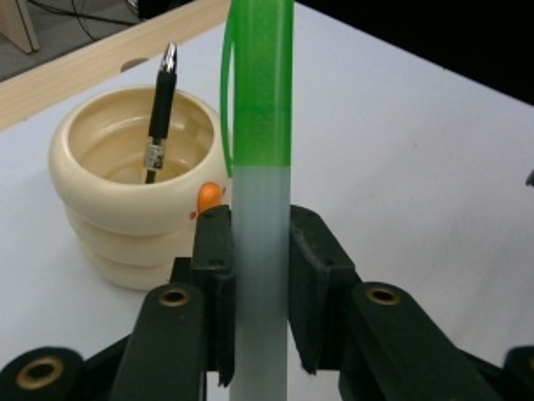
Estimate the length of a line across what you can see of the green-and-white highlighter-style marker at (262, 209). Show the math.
Real span: about 1.4 cm
Edge pixels: (233, 209), (289, 210)
Apparent span = sqrt((289 - 233)^2 + (210 - 209)^2) = 56 px
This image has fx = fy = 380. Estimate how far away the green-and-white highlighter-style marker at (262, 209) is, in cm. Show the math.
Distance from the camera = focal length * real span / apparent span = 380 * 1.4 / 56 = 9.5 cm
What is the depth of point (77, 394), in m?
0.058
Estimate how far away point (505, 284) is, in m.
0.276
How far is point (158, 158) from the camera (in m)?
0.225
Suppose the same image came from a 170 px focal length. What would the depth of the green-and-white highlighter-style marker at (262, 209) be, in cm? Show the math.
Distance from the camera = focal length * real span / apparent span = 170 * 1.4 / 56 = 4.2 cm
